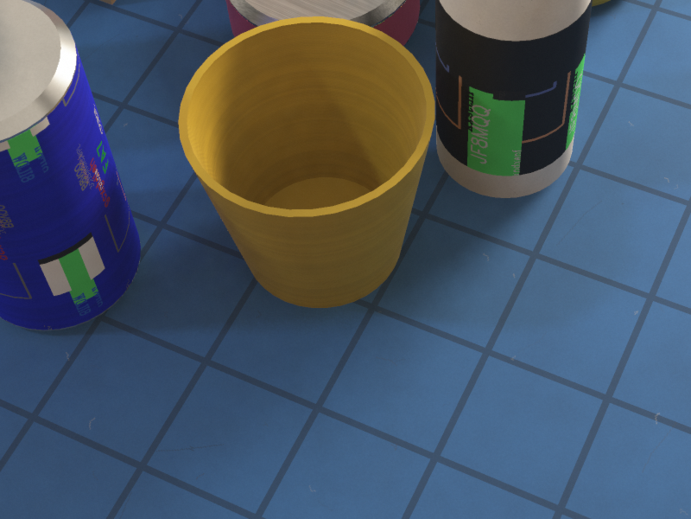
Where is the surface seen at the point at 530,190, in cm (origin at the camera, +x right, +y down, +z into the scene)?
(7.5, -2.8, 54.2)

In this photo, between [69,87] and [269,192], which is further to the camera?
[269,192]

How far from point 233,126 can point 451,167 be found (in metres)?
0.09

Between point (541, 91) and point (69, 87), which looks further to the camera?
point (541, 91)

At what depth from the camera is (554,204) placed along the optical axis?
0.54 m

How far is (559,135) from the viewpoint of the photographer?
521 millimetres

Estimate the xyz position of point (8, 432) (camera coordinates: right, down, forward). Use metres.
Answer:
(-0.125, 0.064, 0.499)

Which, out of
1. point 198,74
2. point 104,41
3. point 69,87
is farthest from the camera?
point 104,41

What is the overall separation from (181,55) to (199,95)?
0.392 feet

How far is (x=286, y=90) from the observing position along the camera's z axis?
0.52m

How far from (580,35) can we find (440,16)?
50 millimetres

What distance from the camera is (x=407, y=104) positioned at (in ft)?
1.61

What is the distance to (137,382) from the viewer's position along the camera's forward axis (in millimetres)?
508

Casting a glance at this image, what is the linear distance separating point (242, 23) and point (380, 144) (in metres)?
0.09

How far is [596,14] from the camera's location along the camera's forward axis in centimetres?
59.6

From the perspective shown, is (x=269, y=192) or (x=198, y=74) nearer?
(x=198, y=74)

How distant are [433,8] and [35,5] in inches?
8.32

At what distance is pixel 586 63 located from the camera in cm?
58.0

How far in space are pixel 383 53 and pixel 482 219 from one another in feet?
0.28

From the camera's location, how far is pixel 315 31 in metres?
0.50

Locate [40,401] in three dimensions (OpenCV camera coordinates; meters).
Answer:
(-0.115, 0.053, 0.506)

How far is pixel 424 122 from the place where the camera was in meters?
0.47

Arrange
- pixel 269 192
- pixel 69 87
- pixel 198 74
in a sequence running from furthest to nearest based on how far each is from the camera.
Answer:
pixel 269 192 → pixel 198 74 → pixel 69 87
